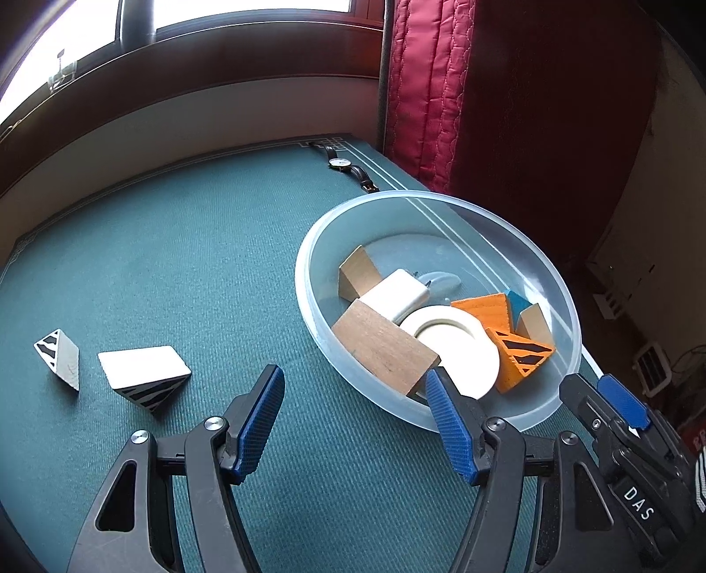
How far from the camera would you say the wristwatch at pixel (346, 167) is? 34.1 cm from the camera.
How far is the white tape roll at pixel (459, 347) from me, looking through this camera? About 15.9 cm from the camera.
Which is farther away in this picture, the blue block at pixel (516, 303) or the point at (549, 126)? It would be the point at (549, 126).
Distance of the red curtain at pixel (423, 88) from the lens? Looks like 28.7 cm.
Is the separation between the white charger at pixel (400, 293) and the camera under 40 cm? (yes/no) yes
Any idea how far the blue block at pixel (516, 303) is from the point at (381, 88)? It comes to 39.4 cm.
